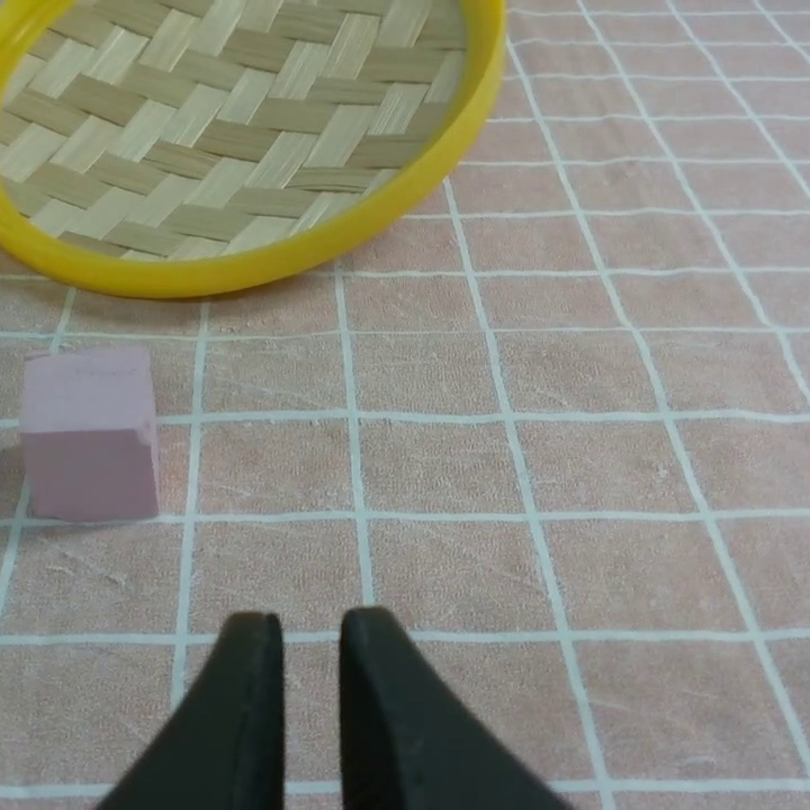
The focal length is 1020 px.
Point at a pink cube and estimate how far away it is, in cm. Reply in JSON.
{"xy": [89, 433], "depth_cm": 26.2}
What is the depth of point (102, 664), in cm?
25.1
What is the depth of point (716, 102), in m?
0.467
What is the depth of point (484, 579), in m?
0.269
